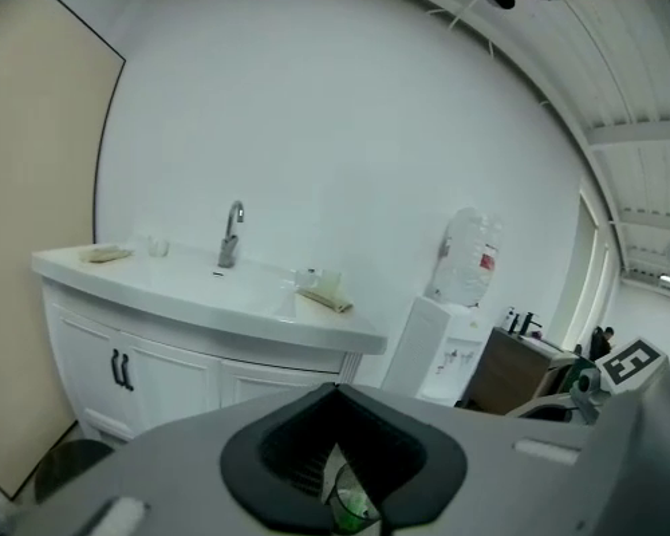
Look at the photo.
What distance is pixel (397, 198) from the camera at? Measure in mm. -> It's about 893 millimetres away.
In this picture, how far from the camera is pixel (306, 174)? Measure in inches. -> It's roughly 31.8 inches from the lens.
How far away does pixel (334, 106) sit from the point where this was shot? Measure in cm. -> I'd estimate 77.8 centimetres.
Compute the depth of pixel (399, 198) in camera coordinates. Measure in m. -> About 0.894 metres.
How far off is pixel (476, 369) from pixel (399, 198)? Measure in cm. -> About 136.0 centimetres apart.
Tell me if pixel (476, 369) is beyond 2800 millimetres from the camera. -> nope
